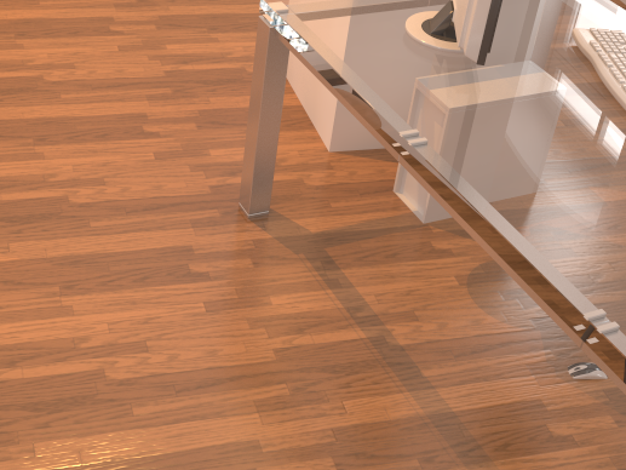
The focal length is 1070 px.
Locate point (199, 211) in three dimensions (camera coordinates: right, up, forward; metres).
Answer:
(-0.37, 0.08, 3.47)

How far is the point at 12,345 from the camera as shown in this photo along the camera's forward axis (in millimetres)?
2880

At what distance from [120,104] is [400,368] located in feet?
5.20

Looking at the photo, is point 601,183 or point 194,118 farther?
point 194,118

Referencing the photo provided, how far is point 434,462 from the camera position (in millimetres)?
2750

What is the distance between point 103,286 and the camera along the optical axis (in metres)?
3.12

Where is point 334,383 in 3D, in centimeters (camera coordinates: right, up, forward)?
(6, -40, 293)

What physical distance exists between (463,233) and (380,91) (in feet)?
3.21

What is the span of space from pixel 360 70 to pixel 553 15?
0.78 metres

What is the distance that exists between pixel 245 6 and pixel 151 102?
98cm

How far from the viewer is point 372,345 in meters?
3.07

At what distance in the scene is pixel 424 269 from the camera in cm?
338

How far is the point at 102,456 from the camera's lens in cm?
262

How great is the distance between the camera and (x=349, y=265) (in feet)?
11.0

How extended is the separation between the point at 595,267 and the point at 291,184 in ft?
5.24

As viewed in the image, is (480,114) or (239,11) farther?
(239,11)

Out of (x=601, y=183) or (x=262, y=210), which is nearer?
(x=601, y=183)

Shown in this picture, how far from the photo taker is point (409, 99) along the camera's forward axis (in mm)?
2693

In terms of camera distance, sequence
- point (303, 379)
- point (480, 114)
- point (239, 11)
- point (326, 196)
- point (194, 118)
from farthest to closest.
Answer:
point (239, 11) → point (194, 118) → point (326, 196) → point (303, 379) → point (480, 114)

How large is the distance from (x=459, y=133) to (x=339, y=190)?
1.12 m

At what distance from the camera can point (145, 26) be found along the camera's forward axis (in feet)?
14.7

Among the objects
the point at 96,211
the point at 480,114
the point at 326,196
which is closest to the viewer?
the point at 480,114

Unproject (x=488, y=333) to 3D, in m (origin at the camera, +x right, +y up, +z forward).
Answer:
(0.51, -0.29, 3.17)
